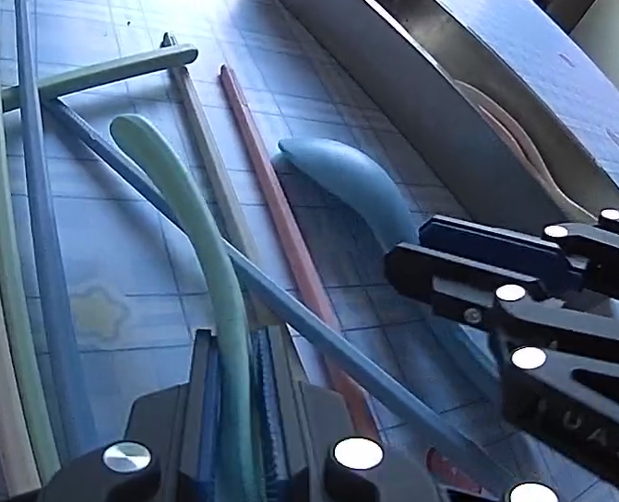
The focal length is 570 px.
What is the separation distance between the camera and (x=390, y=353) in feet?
0.599

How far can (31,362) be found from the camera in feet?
0.370

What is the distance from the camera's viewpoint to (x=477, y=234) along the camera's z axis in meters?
0.182

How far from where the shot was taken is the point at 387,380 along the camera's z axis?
15.3cm

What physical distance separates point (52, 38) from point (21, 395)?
0.149m

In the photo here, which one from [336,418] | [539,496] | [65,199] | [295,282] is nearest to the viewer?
[539,496]

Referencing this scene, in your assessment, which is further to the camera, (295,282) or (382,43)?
(382,43)

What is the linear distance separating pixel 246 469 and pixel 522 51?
1.750ft

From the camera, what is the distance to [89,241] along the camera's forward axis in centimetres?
15.1

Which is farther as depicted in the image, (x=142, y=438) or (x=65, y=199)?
(x=65, y=199)

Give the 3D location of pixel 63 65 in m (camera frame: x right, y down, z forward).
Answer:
(-0.090, -0.068, 0.188)

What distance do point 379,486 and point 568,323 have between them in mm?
75

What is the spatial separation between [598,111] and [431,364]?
46.6 cm

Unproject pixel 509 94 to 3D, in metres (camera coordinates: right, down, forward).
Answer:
(0.119, -0.089, 0.311)

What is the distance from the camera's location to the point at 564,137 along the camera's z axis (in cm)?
29.4

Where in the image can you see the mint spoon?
(183, 207)

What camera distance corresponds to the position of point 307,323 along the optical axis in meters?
0.156

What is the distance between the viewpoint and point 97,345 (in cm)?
13.4
